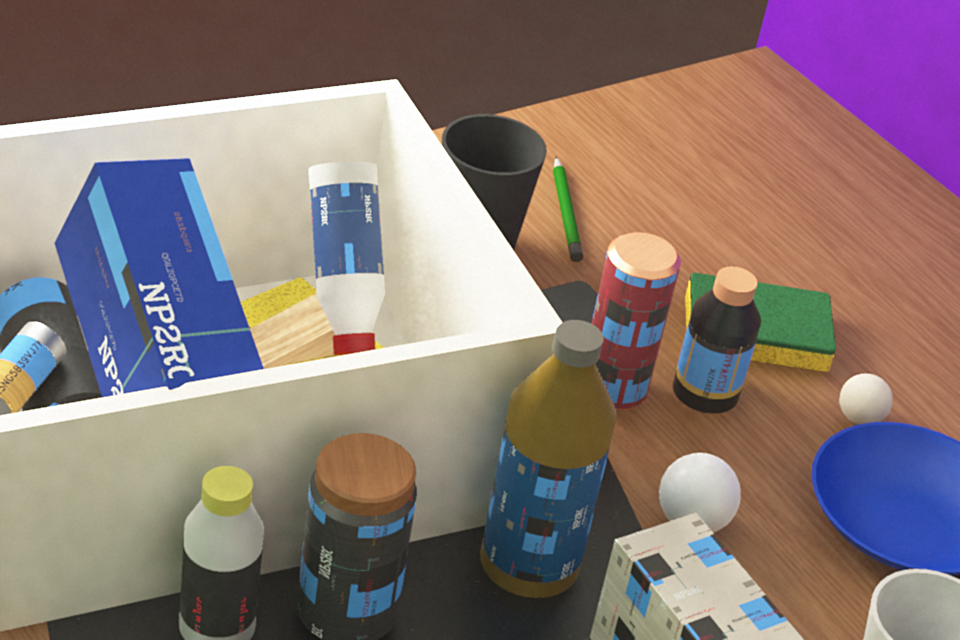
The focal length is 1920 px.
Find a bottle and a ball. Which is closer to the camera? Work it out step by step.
Bottle: at (221, 560), depth ≈ 116.0 cm
Ball: at (866, 399), depth ≈ 144.7 cm
Depths: 116.0 < 144.7
Answer: bottle
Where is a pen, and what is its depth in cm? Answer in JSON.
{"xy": [567, 212], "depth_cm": 161.9}
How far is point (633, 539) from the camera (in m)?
1.21
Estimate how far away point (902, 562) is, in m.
1.32
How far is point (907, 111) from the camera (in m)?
1.76
